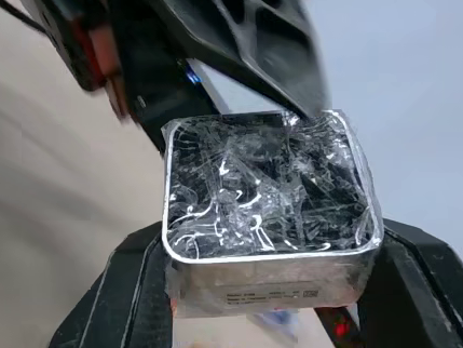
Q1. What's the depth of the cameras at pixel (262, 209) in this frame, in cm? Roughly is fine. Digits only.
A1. 9

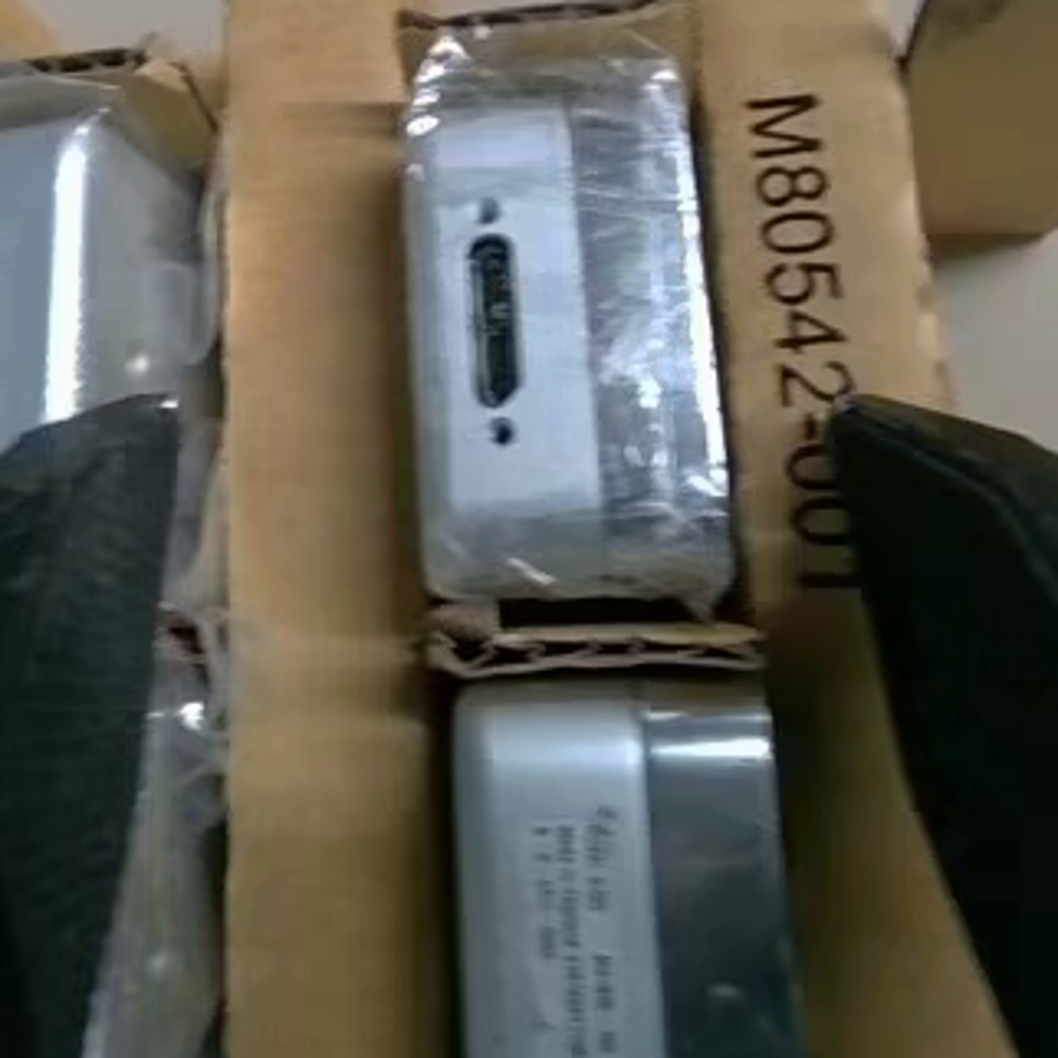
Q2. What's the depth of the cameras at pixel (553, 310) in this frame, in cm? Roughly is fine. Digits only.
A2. 10

